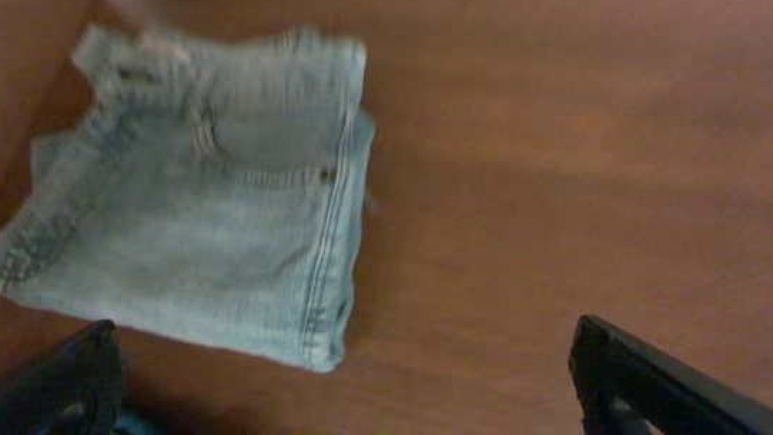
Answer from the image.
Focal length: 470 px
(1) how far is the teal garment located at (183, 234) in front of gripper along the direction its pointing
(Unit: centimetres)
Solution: ~17.7 cm
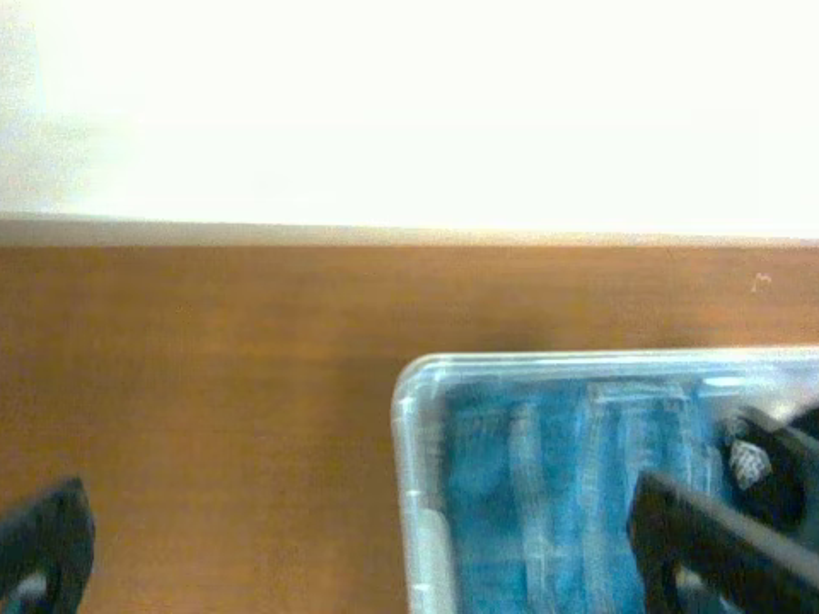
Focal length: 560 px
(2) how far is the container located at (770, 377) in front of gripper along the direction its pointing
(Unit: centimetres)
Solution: ~26.0 cm
